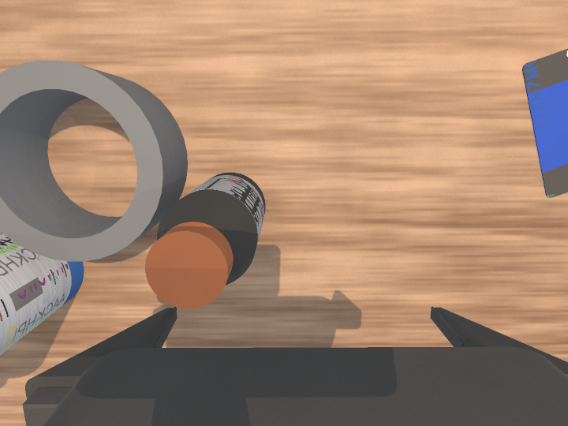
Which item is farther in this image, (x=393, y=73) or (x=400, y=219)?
(x=400, y=219)

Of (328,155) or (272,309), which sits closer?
(328,155)

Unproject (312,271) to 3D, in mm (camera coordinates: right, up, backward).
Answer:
(19, -40, -250)

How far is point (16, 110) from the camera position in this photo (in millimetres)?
188

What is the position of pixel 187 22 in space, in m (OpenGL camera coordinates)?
(-0.057, 0.112, -0.214)

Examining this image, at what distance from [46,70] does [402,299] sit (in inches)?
9.74

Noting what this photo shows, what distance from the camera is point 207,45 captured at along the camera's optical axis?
21.7 centimetres

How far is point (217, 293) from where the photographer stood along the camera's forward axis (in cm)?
13.4

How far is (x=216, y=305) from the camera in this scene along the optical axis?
0.256 metres

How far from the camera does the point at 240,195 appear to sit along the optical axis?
17.9cm

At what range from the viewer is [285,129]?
228 millimetres

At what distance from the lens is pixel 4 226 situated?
0.194 meters

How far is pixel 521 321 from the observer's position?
257mm

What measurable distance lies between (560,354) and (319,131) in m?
0.236

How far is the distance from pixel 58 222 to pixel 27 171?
36 mm

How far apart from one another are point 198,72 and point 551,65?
0.211 meters

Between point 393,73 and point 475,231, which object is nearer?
point 393,73
